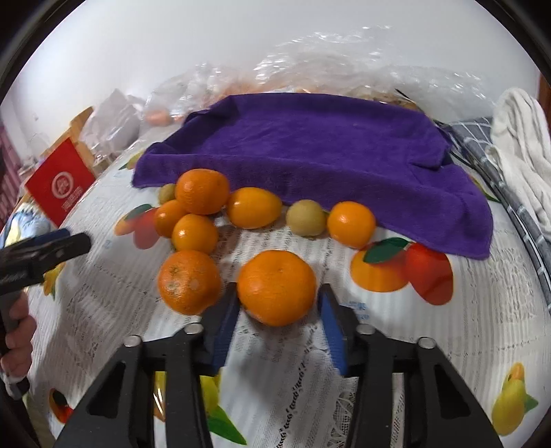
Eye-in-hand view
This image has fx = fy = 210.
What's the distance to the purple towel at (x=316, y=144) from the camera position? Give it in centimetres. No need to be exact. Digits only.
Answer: 23
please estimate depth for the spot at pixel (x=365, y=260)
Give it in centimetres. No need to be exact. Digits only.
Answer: 14
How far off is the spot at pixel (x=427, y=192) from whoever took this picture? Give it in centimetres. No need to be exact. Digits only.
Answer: 12
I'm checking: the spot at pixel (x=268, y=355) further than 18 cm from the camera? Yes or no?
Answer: No
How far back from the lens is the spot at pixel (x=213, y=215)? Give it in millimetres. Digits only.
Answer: 179
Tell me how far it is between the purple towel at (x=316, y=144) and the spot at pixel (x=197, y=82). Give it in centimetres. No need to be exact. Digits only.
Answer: 29
